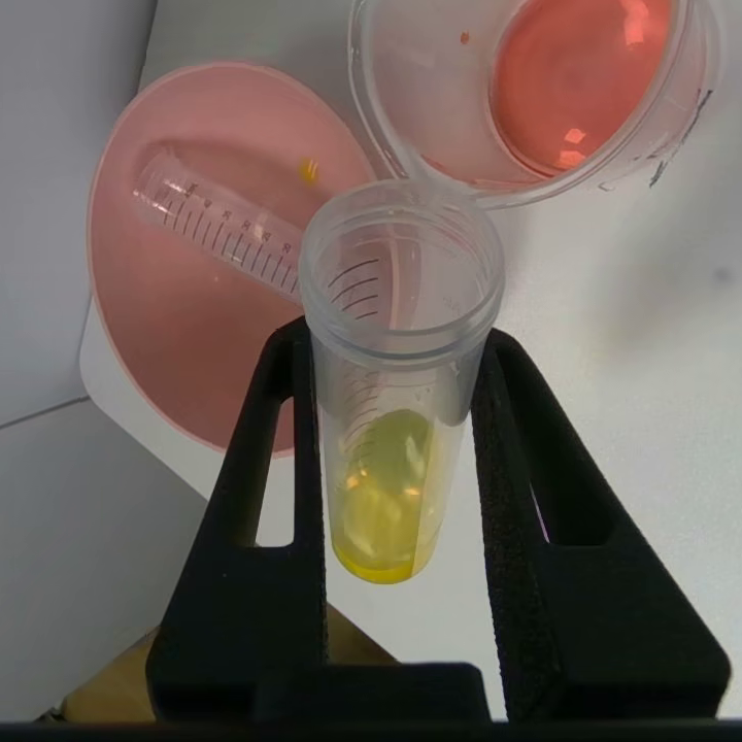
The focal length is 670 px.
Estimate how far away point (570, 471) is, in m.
0.091
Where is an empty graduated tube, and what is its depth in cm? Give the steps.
Position in the image: (214, 223)
Endpoints: (209, 253), (242, 197)
Size in the image = √((242 - 209)² + (253 - 197)²) = 65 px
Physical size ≈ 2.7 cm
Distance = focal length × physical size / size in the image = 670 × 2.7 / 65 = 27.8 cm
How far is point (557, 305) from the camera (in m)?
0.265
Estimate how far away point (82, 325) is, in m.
0.416
